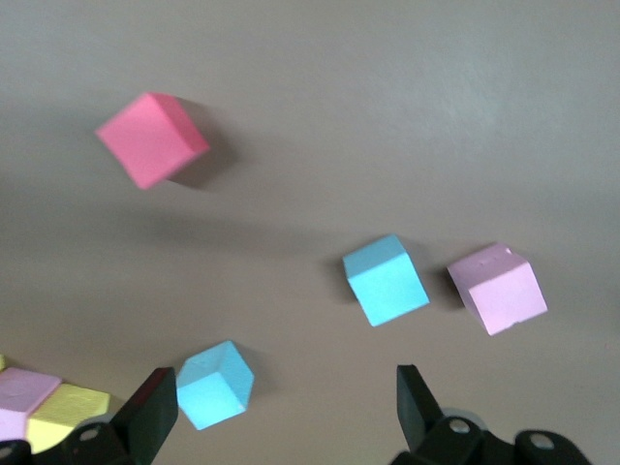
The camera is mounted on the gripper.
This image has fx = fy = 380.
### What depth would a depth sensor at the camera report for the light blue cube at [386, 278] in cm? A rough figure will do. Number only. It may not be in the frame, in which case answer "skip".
35

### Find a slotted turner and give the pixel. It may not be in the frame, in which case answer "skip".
skip

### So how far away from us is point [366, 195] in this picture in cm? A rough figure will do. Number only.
39

